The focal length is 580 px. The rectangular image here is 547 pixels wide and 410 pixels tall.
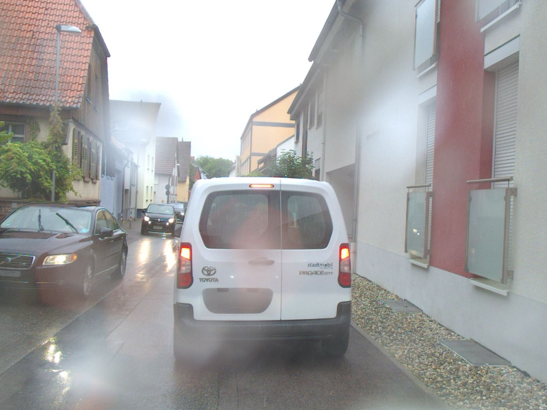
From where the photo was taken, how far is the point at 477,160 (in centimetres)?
696

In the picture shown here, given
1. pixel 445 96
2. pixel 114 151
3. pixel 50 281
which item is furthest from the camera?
pixel 114 151

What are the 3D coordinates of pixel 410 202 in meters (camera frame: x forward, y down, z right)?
(9.36, -0.04, 2.23)

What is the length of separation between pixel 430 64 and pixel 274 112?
45.5 m

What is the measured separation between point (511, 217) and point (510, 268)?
0.58 metres

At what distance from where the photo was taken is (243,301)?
5.41 meters

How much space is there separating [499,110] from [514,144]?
588mm

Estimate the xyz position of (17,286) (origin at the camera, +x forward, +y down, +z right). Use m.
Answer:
(8.72, 1.14, -3.76)

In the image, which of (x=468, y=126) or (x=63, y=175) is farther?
(x=63, y=175)

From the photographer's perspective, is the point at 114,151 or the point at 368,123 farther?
the point at 114,151

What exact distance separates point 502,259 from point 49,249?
6.45m

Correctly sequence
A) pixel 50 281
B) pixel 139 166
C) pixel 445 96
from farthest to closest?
1. pixel 139 166
2. pixel 50 281
3. pixel 445 96

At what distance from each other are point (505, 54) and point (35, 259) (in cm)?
705

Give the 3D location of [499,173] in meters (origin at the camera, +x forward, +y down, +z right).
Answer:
(6.70, -0.36, 2.66)

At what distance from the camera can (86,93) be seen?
894 inches

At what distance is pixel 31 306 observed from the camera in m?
8.65

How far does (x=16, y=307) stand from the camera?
28.2 feet

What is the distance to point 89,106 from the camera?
2249 cm

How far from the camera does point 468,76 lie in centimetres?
736

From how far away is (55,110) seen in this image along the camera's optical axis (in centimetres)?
1777

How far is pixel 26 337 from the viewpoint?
8614mm

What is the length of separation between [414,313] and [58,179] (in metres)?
13.2

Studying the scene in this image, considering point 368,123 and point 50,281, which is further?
point 368,123
